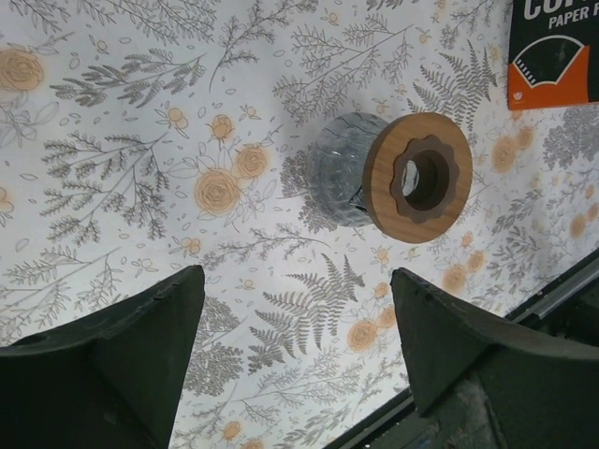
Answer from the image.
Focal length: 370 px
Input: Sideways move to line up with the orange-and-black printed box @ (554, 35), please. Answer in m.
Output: 0.268 meters right
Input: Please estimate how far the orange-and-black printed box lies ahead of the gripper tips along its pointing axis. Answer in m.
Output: 0.322 meters
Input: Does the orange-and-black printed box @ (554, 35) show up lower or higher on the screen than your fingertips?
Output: higher
